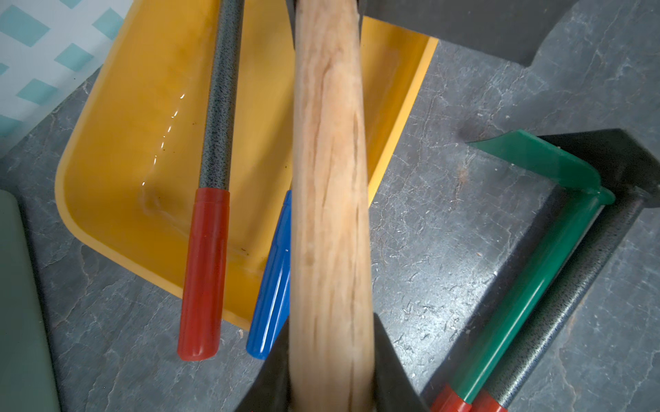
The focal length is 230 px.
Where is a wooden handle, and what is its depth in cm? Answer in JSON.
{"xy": [331, 333], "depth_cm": 6.0}
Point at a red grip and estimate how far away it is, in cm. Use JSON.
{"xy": [207, 241], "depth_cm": 16.8}
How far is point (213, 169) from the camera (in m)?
0.181
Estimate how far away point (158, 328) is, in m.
0.254
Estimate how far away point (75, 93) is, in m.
0.272
